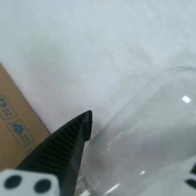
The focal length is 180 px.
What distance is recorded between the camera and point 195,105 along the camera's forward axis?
0.365 feet

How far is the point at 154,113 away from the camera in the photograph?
4.66 inches

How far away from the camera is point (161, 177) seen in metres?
0.126

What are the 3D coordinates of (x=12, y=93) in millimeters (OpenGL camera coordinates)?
(-67, 4, -149)

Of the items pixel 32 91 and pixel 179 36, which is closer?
pixel 179 36

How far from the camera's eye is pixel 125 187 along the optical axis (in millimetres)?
138

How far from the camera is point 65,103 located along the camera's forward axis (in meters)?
0.150

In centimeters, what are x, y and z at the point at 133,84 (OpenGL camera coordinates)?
(2.5, 0.9, -12.6)

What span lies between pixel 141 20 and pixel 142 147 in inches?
3.35

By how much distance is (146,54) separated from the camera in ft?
0.395

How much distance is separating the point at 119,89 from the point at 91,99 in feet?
0.078

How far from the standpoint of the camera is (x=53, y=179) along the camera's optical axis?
0.247 ft

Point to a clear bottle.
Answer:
(163, 123)

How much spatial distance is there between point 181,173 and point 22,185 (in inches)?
3.84

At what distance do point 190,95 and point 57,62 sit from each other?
9.8 cm

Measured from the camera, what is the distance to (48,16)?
142mm
